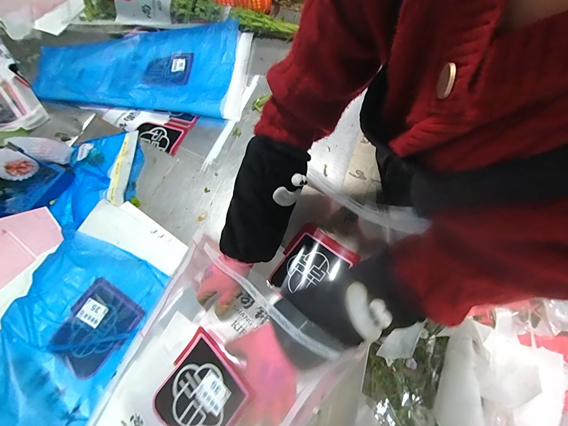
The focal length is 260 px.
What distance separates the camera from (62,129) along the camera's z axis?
0.702 meters

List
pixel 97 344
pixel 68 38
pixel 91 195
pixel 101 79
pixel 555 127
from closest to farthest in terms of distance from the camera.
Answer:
pixel 555 127, pixel 97 344, pixel 91 195, pixel 101 79, pixel 68 38

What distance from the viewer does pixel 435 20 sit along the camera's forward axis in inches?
7.61

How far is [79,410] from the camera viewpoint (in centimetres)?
41.6

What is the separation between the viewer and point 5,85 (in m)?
0.756

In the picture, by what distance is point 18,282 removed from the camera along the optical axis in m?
0.506

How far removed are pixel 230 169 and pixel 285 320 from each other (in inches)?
15.13

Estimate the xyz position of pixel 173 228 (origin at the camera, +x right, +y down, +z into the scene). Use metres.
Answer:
(-0.237, 0.033, 0.563)

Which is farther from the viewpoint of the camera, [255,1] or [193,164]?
[255,1]

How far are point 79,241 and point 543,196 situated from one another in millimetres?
634

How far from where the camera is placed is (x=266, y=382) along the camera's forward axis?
1.149 ft

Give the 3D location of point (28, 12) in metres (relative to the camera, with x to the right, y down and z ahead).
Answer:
(-0.878, -0.689, 0.900)

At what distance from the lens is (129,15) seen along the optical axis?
840 millimetres

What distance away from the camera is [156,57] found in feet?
2.543

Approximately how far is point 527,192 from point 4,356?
0.730m

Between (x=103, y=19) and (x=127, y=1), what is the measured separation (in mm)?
107

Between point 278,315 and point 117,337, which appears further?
point 117,337

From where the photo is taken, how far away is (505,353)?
1.079 metres

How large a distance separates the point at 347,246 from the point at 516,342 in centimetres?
113.9

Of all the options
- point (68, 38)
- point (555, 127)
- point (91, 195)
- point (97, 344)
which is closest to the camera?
point (555, 127)

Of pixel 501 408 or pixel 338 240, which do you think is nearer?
pixel 338 240

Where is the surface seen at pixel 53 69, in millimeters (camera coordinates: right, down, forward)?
(-675, -421, 767)

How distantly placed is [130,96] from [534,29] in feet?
2.639
